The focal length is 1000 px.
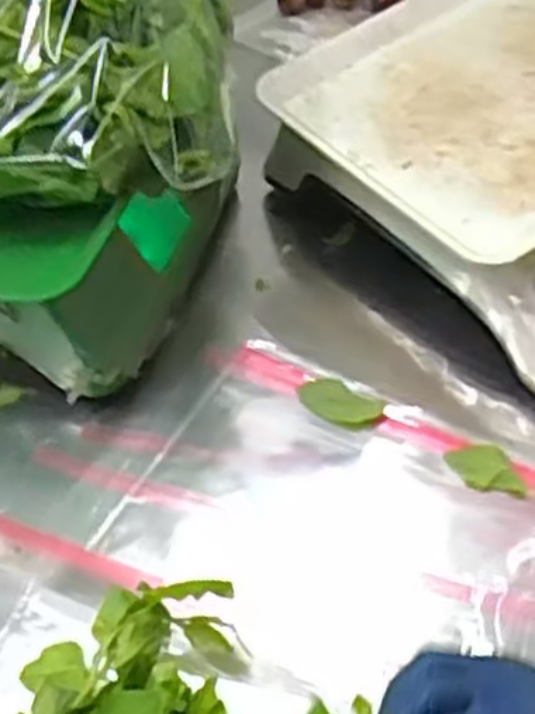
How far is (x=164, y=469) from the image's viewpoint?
58.1 cm

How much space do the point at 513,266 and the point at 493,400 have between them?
0.092m

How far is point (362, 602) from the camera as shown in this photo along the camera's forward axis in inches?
20.94

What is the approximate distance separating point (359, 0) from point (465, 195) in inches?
13.23

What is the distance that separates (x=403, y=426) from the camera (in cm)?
59.7

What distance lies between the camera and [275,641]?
0.523 meters

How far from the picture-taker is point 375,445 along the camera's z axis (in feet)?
1.940

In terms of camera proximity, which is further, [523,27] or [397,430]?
[523,27]

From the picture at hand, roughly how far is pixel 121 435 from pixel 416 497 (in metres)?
0.180

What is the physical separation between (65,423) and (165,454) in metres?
0.074

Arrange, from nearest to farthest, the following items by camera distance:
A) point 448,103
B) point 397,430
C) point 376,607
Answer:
point 376,607
point 397,430
point 448,103

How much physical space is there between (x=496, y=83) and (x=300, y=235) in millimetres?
153

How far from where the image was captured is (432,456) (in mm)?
586

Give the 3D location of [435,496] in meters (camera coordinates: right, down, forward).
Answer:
(0.096, 0.081, 0.572)

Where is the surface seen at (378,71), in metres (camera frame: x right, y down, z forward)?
(0.068, -0.178, 0.682)

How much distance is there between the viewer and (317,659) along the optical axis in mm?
520

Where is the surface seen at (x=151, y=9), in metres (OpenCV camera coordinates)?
(-0.059, -0.169, 0.525)

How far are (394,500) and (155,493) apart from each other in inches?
5.41

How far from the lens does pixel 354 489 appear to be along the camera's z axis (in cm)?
57.7

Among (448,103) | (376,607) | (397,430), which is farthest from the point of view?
(448,103)

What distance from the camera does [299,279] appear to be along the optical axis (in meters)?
0.727

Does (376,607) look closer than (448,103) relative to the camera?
Yes
